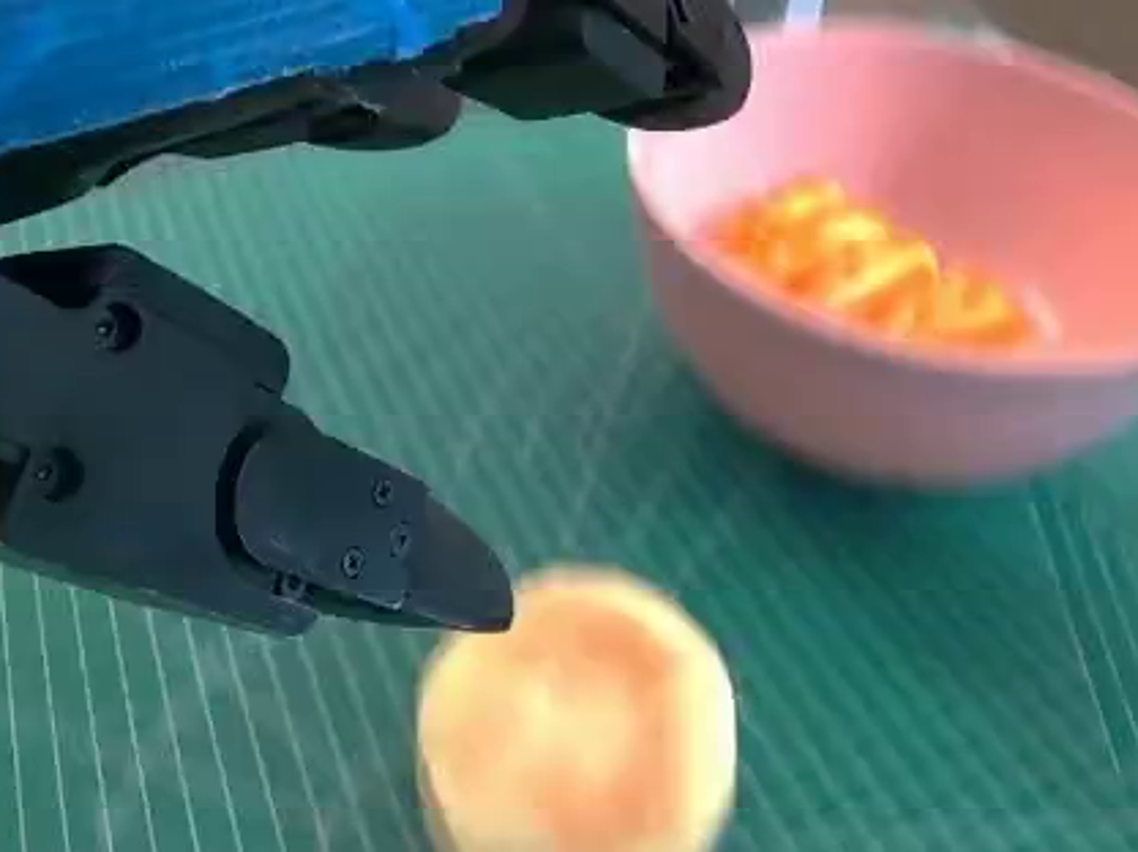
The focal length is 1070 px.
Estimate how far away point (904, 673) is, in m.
0.305
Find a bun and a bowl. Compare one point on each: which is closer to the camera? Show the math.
Bun: pixel (574, 760), depth ~ 22.7 cm
Bowl: pixel (970, 288), depth ~ 36.2 cm
Compare the depths: 22.7 < 36.2
Closer to the camera: bun
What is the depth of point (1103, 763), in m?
0.286
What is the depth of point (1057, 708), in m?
0.298
